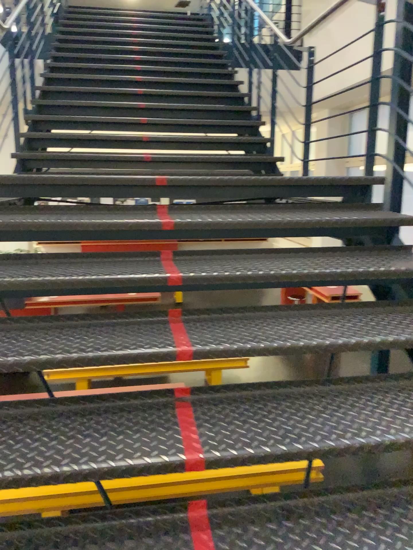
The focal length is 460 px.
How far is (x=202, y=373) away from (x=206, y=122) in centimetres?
341

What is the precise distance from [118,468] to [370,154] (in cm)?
209

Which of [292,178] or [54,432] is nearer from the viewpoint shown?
[54,432]

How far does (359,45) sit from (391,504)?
2.37m

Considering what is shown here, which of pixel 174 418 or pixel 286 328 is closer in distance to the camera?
pixel 174 418

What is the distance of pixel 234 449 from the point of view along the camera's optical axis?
117 centimetres

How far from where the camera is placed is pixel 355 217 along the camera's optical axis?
2.21 m

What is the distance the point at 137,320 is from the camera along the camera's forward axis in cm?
162

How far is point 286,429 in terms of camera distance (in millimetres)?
1274

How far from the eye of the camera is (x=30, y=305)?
1604 millimetres

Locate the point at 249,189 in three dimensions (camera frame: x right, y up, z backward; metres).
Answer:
(0.23, 0.41, -2.37)

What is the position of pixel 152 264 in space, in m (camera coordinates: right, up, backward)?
(-0.21, 0.02, -1.80)

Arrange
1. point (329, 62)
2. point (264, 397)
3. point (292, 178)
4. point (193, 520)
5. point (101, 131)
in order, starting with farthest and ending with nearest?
point (101, 131) → point (329, 62) → point (292, 178) → point (264, 397) → point (193, 520)

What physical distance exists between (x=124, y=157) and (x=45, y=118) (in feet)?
3.48

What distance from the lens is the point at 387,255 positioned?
188cm

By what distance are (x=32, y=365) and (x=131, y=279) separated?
45cm

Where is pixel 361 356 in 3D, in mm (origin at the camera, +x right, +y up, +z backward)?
(529, -298, -1551)

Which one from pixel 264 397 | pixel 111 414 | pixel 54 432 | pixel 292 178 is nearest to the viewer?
pixel 54 432

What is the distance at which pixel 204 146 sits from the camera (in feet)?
13.2

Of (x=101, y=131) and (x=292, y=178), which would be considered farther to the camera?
(x=101, y=131)

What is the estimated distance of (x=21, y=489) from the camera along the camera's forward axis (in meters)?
1.08

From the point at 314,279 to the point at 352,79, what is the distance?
146 cm

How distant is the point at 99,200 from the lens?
2.16 meters
